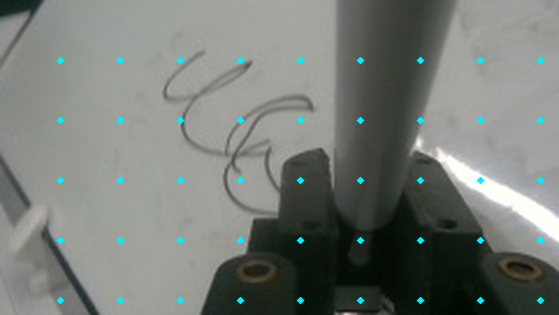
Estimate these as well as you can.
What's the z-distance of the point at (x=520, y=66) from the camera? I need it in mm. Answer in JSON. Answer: {"result_mm": 113}
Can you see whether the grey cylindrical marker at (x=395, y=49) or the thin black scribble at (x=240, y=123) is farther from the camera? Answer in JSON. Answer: {"result": "thin black scribble"}
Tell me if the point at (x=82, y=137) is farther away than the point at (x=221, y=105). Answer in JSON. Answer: {"result": true}
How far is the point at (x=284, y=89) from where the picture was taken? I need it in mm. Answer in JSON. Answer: {"result_mm": 152}
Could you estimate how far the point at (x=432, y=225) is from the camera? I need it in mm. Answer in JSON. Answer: {"result_mm": 73}
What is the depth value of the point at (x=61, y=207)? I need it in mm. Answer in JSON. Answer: {"result_mm": 198}
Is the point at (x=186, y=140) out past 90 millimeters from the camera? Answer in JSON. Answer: {"result": true}
